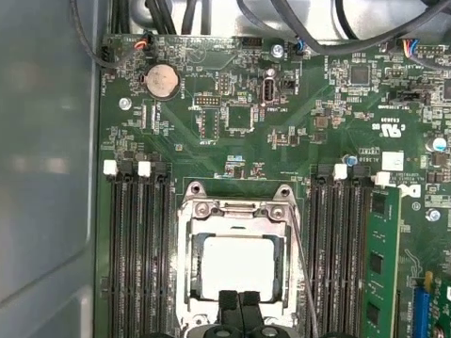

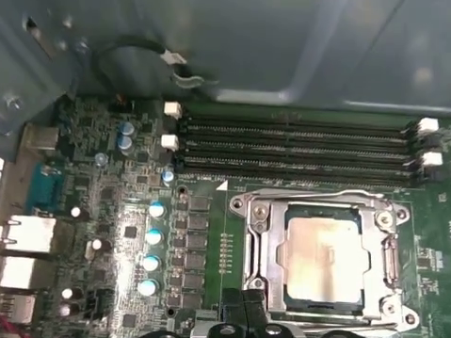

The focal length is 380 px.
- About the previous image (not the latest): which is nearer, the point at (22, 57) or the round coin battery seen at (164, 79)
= point at (22, 57)
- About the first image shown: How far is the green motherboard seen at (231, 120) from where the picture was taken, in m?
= 0.234
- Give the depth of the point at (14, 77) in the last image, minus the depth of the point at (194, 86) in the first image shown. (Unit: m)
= -0.085
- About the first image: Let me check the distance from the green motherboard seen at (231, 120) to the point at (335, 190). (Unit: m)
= 0.078
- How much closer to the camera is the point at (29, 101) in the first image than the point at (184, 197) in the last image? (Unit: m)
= 0.058
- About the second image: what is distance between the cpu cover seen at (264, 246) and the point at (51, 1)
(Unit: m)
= 0.154
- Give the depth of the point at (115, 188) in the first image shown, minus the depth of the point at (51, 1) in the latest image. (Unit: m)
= 0.083
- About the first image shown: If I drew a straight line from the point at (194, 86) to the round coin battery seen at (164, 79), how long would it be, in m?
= 0.019
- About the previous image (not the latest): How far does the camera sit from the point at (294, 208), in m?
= 0.232
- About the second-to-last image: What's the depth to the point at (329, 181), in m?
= 0.225
